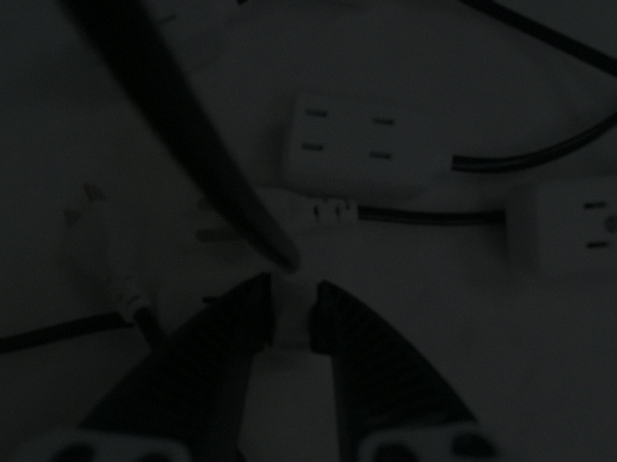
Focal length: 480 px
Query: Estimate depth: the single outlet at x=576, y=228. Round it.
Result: 16 centimeters
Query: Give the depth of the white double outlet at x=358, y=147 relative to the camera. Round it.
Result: 16 centimeters
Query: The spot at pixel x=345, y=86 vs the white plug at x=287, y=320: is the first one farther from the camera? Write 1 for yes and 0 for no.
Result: 1
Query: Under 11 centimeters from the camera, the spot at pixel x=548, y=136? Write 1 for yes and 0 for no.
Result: 0
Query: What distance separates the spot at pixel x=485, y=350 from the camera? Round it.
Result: 16 centimeters
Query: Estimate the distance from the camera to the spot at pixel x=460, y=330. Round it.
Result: 16 centimeters
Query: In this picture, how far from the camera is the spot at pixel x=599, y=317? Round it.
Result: 16 centimeters
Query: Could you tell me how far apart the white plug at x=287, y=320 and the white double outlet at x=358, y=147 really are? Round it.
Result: 6 centimeters
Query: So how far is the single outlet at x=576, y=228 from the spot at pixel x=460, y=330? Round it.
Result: 5 centimeters
